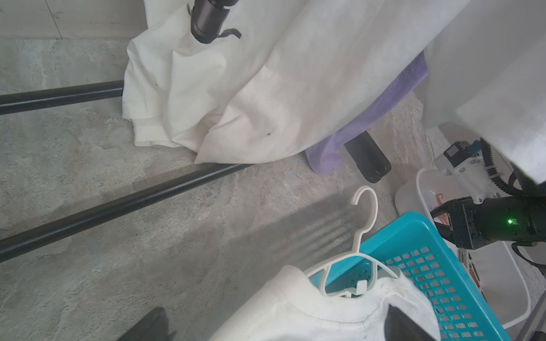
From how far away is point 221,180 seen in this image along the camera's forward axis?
0.334 meters

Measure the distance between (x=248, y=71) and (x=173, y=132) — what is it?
0.421 feet

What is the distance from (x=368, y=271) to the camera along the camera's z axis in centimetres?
24.8

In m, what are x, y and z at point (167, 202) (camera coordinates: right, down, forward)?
(-0.134, 0.039, 0.297)

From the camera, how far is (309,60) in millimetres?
227

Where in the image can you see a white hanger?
[368, 229]

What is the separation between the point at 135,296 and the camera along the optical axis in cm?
24.4

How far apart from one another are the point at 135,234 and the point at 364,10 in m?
0.306

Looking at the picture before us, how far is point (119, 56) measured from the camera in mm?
372

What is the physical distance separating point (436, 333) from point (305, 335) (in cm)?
21.8

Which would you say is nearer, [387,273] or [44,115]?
[387,273]

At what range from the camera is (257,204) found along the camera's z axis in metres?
0.337

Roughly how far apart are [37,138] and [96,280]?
0.175 meters

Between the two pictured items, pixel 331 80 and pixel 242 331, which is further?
pixel 331 80

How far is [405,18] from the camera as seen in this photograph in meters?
0.165

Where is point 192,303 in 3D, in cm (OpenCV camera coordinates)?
(-9.0, 14.1, 25.7)

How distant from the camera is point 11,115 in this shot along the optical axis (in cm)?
28.2

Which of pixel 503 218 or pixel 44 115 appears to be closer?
pixel 503 218
